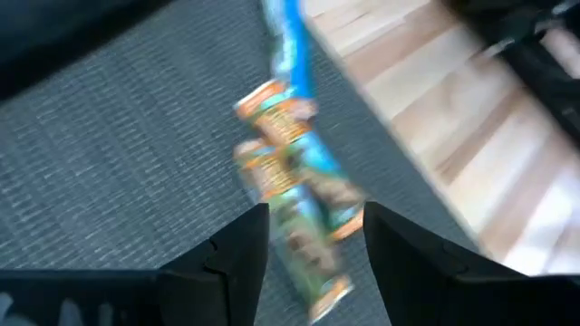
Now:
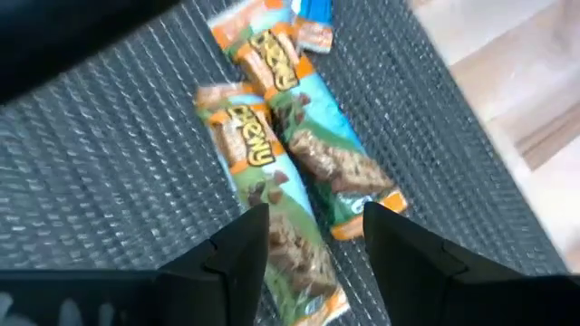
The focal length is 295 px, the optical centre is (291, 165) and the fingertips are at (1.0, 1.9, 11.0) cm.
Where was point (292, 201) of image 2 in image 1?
[304, 215]
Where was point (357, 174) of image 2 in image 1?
[343, 194]
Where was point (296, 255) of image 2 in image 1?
[311, 252]
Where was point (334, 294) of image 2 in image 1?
[340, 280]
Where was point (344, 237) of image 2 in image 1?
[340, 238]
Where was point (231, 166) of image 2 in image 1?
[260, 196]
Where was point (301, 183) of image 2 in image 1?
[308, 203]
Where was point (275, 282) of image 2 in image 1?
[298, 274]
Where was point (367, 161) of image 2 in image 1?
[348, 186]
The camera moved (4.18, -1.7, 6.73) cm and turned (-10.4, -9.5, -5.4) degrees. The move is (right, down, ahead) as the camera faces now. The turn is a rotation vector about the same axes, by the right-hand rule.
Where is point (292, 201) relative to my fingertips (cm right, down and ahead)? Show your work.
In image 1: (304, 215)
Lens distortion: small
Without the rotation = (304, 215) rotated by (10.4, 9.5, 5.4) degrees = (351, 165)
Shift in x = 351 − 292 = 59 px
Pixels from centre = 351 − 291 = 60 px
Depth = (focal length × move right − pixels from centre × move ahead) ÷ shift = (295 × 4.18 − 60 × 6.73) ÷ 59 = (1233.1 − 403.8) ÷ 59 = 829.3 ÷ 59 = 14.1 cm
Right of the camera = (x − centre x) × depth ÷ focal length = (292 − 291) × 14.1 ÷ 295 = 0.0 cm
Down from the camera = (y − centre y) × depth ÷ focal length = (201 − 165) × 14.1 ÷ 295 = 1.7 cm
From the fingertips = (right, down, depth) − fingertips = (0.0, 1.7, 14.1) − (1.0, 1.9, 11.0) = (-1.0, -0.2, 3.1) cm
Between the fingers? no
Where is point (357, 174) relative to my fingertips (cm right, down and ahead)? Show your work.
In image 1: (343, 194)
Lens distortion: small
Without the rotation = (343, 194) rotated by (10.4, 9.5, 5.4) degrees = (395, 148)
Shift in x = 395 − 357 = 38 px
Pixels from centre = 395 − 291 = 104 px
Depth = (focal length × move right − pixels from centre × move ahead) ÷ shift = (295 × 4.18 − 104 × 6.73) ÷ 38 = (1233.1 − 699.92) ÷ 38 = 533.18 ÷ 38 = 14.0 cm
Right of the camera = (x − centre x) × depth ÷ focal length = (357 − 291) × 14.0 ÷ 295 = 3.1 cm
Down from the camera = (y − centre y) × depth ÷ focal length = (174 − 165) × 14.0 ÷ 295 = 0.4 cm
From the fingertips = (right, down, depth) − fingertips = (3.1, 0.4, 14.0) − (1.0, 1.9, 11.0) = (2.1, -1.5, 3.0) cm
Between the fingers? no
